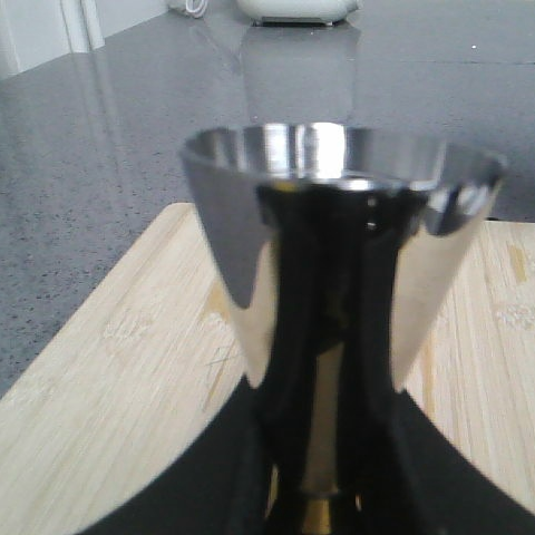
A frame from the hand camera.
Question: Tell me whether the jigger at x=331, y=245 is above or below the gripper axis in the wrist view, and how far.
A: down by 5.1 centimeters
B: up by 5.1 centimeters
Answer: B: up by 5.1 centimeters

Question: Find the left/right offset of the jigger at x=331, y=245 relative to the tips of the gripper.
Answer: right by 0.1 centimeters

Question: What's the depth of the jigger at x=331, y=245 in this frame?
A: 18.0 centimeters
B: 6.0 centimeters
C: 10.4 centimeters
Answer: B: 6.0 centimeters

